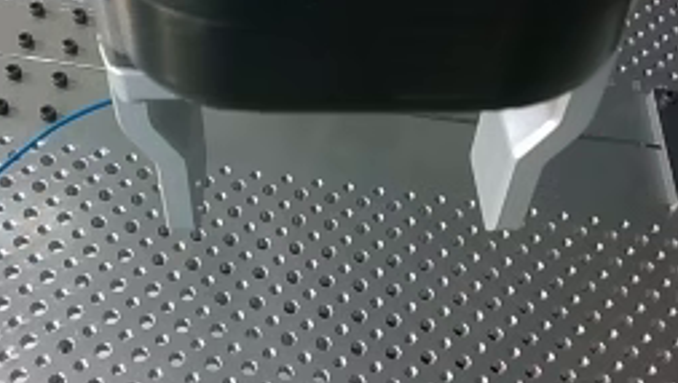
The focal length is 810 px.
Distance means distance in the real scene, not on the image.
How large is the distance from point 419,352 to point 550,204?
0.145 metres

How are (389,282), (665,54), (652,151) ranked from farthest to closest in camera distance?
1. (665,54)
2. (652,151)
3. (389,282)

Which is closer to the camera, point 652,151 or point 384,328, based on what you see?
point 384,328

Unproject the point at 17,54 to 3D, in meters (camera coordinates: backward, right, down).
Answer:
(-0.538, -0.218, -0.093)

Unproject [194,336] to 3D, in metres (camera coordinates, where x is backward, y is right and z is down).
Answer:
(-0.448, -0.080, 0.080)

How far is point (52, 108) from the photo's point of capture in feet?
1.689

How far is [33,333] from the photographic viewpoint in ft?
1.423

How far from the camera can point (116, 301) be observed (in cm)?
45.1

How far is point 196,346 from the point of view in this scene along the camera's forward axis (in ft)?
1.477

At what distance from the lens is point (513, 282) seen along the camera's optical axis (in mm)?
504

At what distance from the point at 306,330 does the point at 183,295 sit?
0.243 feet

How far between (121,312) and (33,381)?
2.31 inches

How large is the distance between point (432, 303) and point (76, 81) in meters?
0.274

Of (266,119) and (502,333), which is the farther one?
(266,119)

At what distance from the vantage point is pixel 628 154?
0.579 m

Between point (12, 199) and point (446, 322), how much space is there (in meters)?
0.268

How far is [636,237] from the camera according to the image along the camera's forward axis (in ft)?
1.768

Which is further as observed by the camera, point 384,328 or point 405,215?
point 405,215

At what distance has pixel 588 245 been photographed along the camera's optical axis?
0.530 meters

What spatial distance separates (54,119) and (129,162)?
5.8cm

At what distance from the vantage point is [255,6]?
0.281ft

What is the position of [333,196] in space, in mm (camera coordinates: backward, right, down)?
(-519, -3, 3)

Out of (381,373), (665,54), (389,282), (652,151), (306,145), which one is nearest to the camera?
(381,373)
